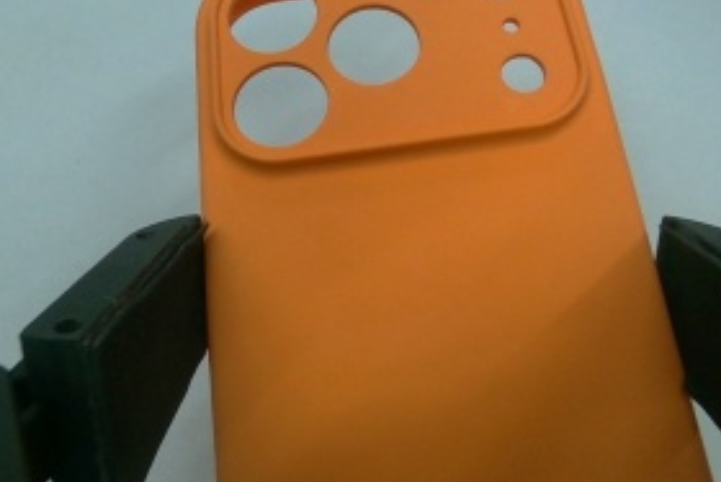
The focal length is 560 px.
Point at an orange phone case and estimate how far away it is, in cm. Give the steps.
Position in the image: (446, 359)
Endpoints: (207, 246), (642, 224)
Size in pixels = √((642 − 207)² + (246 − 224)²) = 436 px
Real size ≈ 6.7 cm
Depth = focal length × real size / size in pixels = 560 × 6.7 / 436 = 8.6 cm
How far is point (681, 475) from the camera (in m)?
0.08
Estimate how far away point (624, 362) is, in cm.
8.0
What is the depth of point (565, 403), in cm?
7.9
